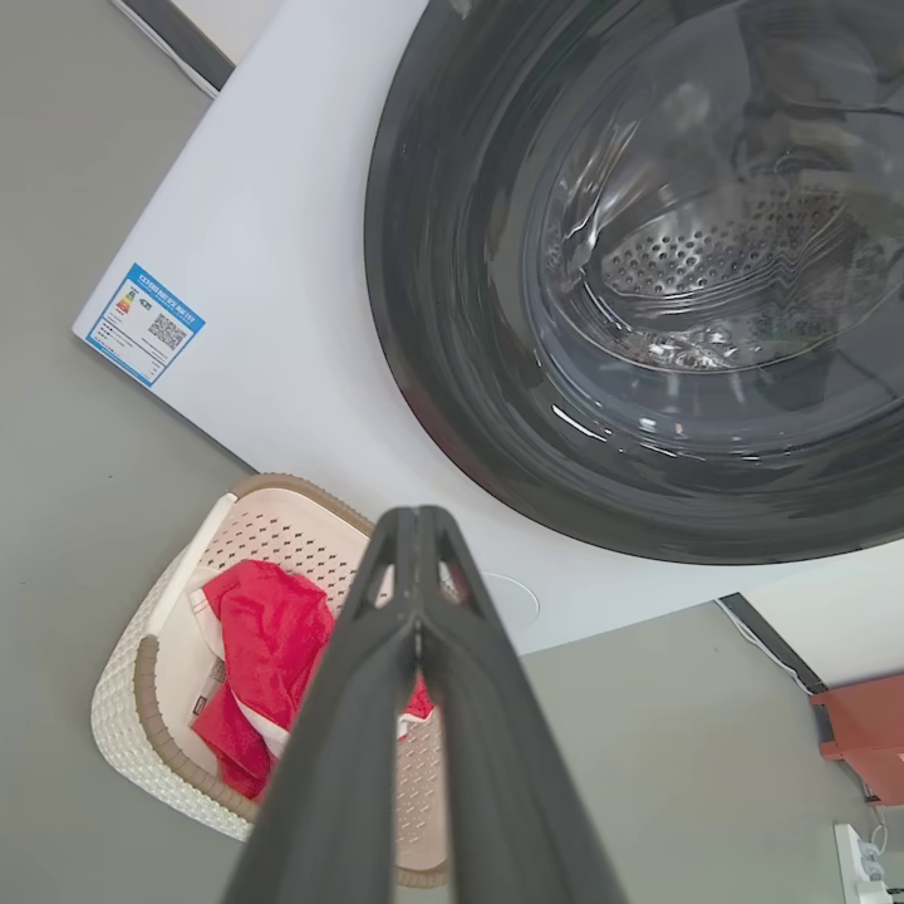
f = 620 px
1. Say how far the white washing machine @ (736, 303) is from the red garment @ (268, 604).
475 mm
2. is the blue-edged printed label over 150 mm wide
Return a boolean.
false
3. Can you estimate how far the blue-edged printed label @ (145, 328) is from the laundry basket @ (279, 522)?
220 mm
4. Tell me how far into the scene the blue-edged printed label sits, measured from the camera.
562 mm
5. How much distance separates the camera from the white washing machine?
475 mm
